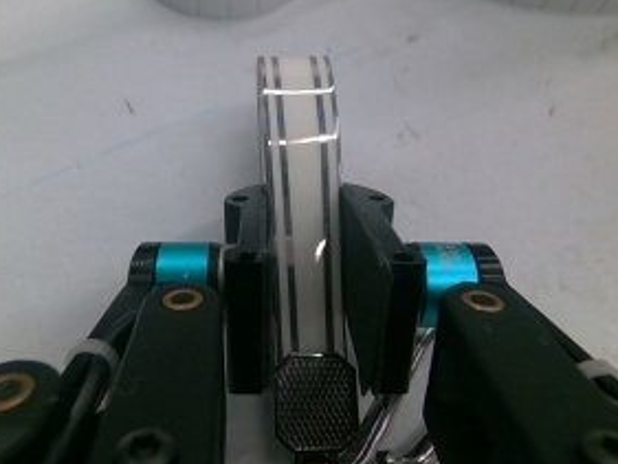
From this vantage point, how far off is pixel (608, 23)?
A: 0.082 metres
B: 0.176 metres
Answer: B
From this vantage point, how far off is pixel (581, 12)?
A: 0.174 metres
B: 0.078 metres
C: 0.116 metres
D: 0.052 metres
Answer: A
From this vantage point, how far off is pixel (392, 183)?
A: 0.246 metres
B: 0.129 metres
Answer: B
From this vantage point, how far off is pixel (418, 93)?
A: 1.300 metres
B: 0.629 metres
C: 0.304 metres
D: 0.147 metres
Answer: D
